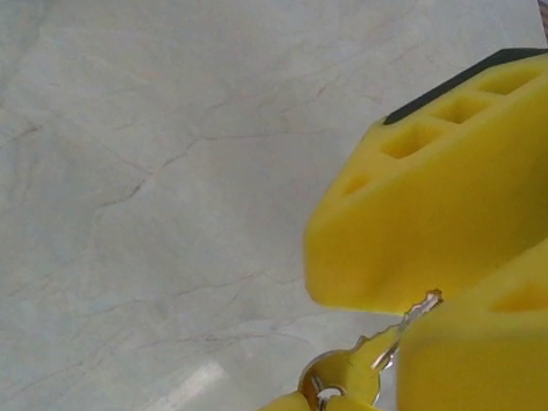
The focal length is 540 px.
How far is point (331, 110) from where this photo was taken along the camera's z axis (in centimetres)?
35.4

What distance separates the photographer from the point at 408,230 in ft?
0.301

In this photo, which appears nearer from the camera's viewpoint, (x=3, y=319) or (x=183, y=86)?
(x=3, y=319)

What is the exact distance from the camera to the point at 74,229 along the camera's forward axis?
26.1 cm

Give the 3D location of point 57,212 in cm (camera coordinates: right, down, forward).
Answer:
(-10.0, 0.4, 25.7)

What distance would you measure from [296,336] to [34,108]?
0.193 meters

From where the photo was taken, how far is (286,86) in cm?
33.4

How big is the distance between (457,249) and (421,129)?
24mm

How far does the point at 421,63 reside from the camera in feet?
1.337

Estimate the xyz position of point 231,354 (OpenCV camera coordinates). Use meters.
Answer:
(-0.024, 0.085, 0.306)

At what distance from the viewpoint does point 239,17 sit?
0.317m

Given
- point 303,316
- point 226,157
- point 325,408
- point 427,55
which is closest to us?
point 325,408

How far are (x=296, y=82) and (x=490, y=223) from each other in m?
0.256

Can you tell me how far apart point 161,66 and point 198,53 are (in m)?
0.024

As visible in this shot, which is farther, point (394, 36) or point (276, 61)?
point (394, 36)

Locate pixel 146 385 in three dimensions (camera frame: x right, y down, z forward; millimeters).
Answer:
(-65, 93, 277)

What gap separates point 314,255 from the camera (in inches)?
3.54

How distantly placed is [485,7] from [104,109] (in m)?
0.352

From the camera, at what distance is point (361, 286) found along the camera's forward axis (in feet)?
0.306

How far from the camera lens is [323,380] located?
9.2cm

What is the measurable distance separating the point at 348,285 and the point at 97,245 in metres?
0.200

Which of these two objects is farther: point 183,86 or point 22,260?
point 183,86

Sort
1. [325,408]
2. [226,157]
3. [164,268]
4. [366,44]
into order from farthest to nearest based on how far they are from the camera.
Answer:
[366,44], [226,157], [164,268], [325,408]
